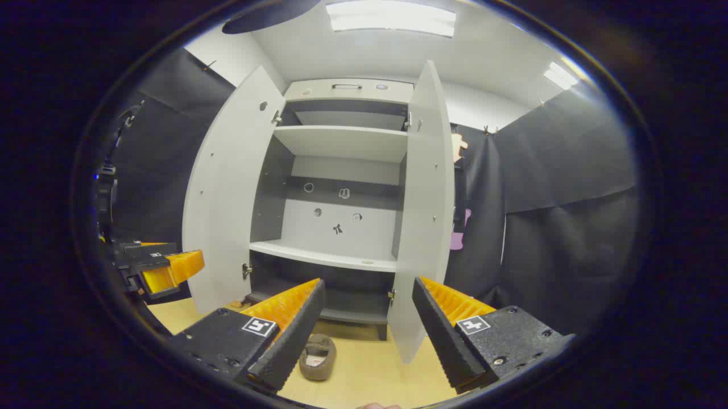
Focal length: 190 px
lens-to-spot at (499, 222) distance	95.1 cm
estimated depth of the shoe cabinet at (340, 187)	78.9 cm
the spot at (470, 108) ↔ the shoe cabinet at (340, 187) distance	144.8 cm
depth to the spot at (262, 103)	42.2 cm
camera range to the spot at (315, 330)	47.9 cm
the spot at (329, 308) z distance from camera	49.4 cm
